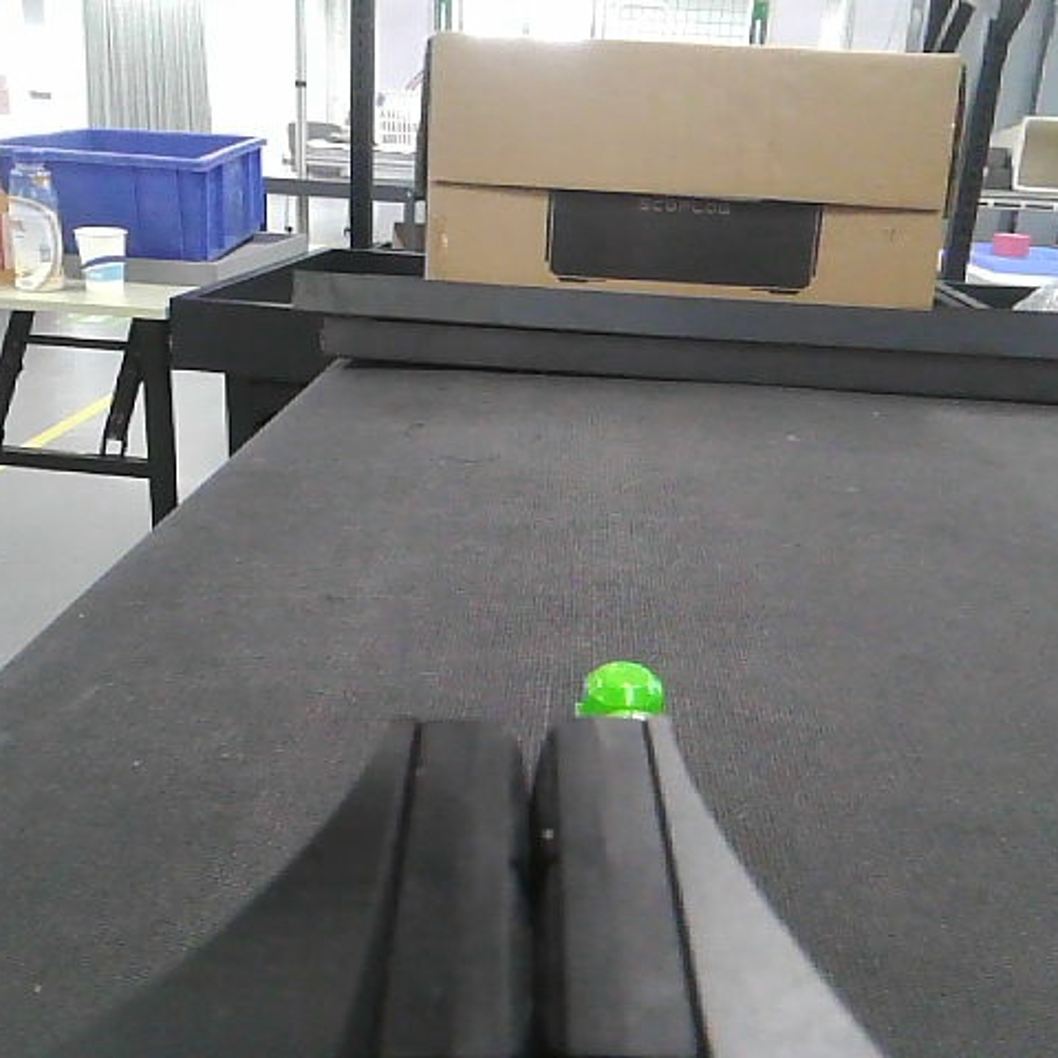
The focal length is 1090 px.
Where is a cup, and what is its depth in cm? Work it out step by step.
Position in the image: (102, 243)
Edge pixels: (100, 228), (100, 292)
Span in the image = 292 − 228 = 64 px
Actual span ≈ 8.5 cm
Depth = focal length × actual span / span in the image = 1090 × 8.5 / 64 = 144.8 cm
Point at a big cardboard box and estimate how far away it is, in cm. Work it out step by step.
Position in the image: (772, 175)
Edge pixels: (428, 159), (947, 182)
Span in the image = √((947 − 428)² + (182 − 159)²) = 520 px
Actual span ≈ 46.6 cm
Depth = focal length × actual span / span in the image = 1090 × 46.6 / 520 = 97.7 cm
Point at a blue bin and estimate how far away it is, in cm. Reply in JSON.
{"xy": [186, 192], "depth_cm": 155.4}
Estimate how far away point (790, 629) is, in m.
0.525
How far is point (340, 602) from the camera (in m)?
0.534
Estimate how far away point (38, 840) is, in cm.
35.6
